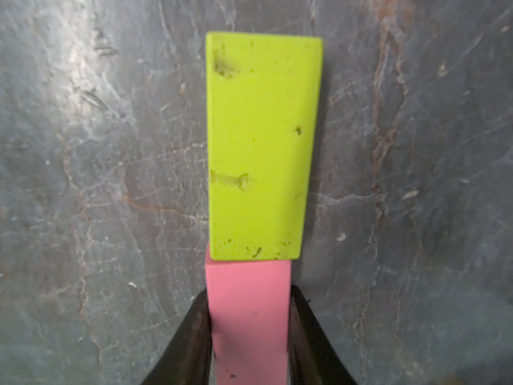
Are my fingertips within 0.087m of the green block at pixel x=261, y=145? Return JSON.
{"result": true}
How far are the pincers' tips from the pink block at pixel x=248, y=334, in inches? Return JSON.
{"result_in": 0.4}
